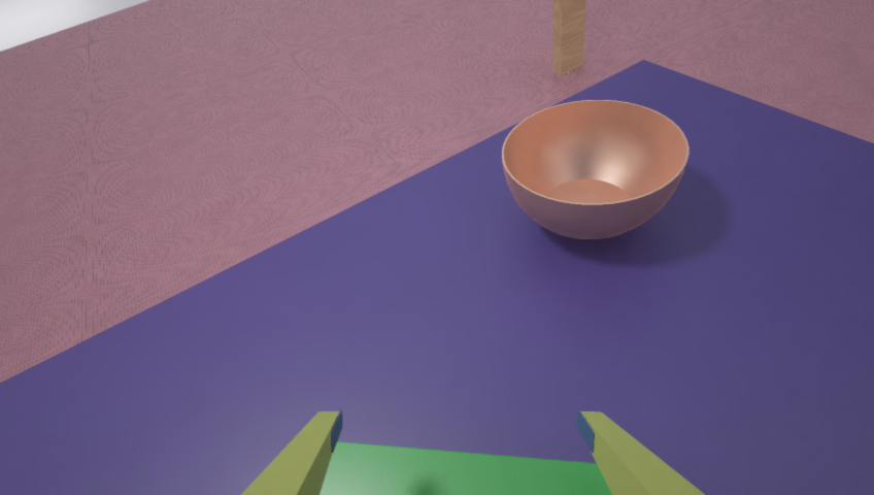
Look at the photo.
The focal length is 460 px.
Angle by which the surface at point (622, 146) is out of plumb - 28°
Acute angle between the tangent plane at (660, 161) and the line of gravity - 23°
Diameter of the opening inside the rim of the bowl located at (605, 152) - 10.0 centimeters
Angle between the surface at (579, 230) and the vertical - 22°
